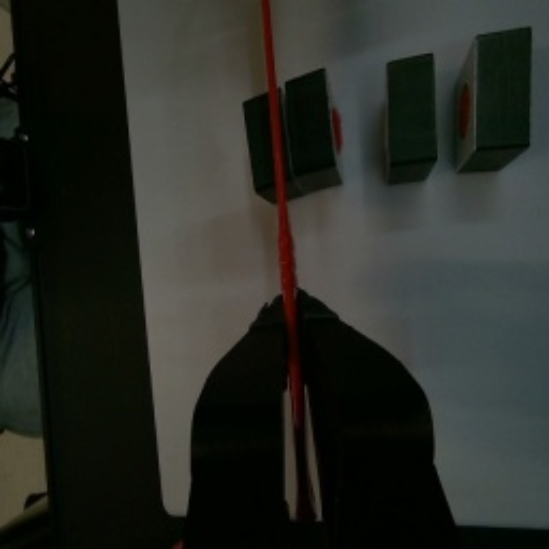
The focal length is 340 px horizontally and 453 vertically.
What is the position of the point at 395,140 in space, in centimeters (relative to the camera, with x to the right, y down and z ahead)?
(4.9, -4.1, 13.7)

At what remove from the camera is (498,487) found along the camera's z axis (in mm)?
160

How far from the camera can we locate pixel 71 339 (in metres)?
0.232

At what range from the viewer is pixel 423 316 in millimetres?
167

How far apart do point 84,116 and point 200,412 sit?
0.703ft

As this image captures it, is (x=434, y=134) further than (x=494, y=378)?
No

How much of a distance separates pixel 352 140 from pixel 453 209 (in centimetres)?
5.6

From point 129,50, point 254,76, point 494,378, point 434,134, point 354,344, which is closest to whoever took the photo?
point 354,344

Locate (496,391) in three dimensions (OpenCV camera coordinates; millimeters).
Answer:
(105, 42, 159)

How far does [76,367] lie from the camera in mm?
231

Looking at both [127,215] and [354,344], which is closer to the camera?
[354,344]

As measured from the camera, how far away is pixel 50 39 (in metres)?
0.230

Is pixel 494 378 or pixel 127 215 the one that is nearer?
pixel 494 378

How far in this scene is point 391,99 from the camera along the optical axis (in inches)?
5.39

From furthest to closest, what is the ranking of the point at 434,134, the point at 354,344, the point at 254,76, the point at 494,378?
1. the point at 254,76
2. the point at 494,378
3. the point at 434,134
4. the point at 354,344

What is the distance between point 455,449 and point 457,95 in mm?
128

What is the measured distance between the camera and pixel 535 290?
154 mm

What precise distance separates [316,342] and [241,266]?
10.3cm

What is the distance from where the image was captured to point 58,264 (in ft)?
0.765

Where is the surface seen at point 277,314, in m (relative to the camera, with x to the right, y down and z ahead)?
(0.000, 0.010, 0.117)

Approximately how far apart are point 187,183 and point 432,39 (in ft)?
0.471

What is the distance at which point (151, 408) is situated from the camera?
0.703 ft

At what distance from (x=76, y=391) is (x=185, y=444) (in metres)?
0.088
